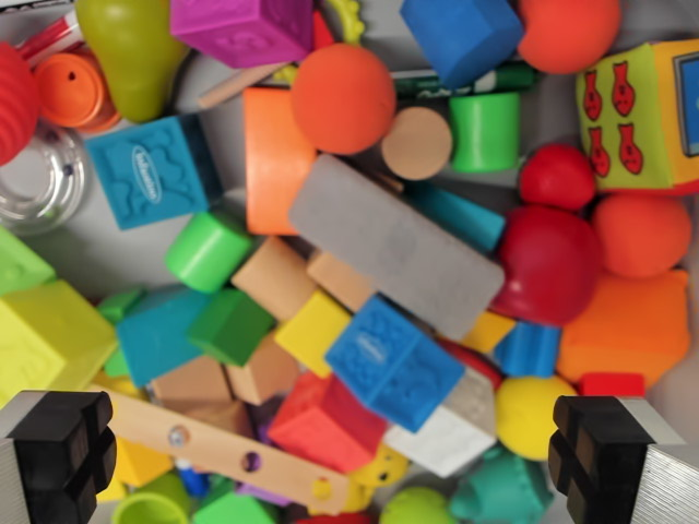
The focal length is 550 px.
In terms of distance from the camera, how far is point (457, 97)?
337 mm

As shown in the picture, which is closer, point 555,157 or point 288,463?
point 555,157

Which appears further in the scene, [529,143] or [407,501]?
[407,501]

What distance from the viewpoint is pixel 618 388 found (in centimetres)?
38.6

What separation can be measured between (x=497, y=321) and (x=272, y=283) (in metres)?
0.149

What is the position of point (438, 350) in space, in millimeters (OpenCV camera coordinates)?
(48, 52, 328)

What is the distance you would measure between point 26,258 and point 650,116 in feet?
1.185

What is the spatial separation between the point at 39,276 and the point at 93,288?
0.185 feet

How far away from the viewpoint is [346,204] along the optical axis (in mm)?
319

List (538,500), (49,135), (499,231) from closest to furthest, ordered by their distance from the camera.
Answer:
(499,231), (49,135), (538,500)

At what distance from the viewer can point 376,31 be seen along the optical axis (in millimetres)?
348

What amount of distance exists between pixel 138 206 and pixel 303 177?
100mm

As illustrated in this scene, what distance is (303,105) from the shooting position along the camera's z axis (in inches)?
11.92

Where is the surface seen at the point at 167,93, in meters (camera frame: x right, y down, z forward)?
(-0.114, -0.103, 0.335)

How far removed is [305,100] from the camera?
301 mm

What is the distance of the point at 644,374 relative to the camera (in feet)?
1.269

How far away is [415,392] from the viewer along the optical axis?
33.3 cm

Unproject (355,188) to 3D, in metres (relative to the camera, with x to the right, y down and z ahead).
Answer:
(-0.001, -0.043, 0.315)

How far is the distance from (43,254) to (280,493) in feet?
0.746

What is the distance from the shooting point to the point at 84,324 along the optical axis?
0.331 meters

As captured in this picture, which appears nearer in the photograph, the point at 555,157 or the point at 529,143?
the point at 555,157

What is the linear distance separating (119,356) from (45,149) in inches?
5.55

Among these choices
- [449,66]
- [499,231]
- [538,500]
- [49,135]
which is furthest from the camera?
[538,500]
